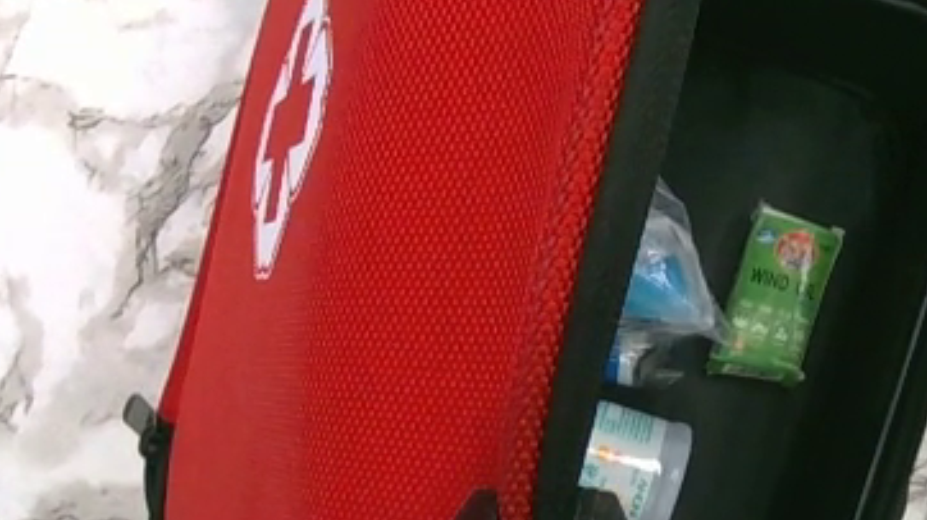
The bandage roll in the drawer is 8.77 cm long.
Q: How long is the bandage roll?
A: 8.77 cm long
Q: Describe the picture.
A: A red first aid case with a cross emblem lies open on a marbled white surface, showing a green packet, a clear plastic bag and a white container in its black interior.
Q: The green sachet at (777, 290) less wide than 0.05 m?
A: Yep
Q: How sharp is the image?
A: The image is somewhat soft, with small print hard to read.
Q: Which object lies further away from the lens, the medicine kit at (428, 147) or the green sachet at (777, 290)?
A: The more distant is the green sachet.
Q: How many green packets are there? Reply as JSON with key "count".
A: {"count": 1}
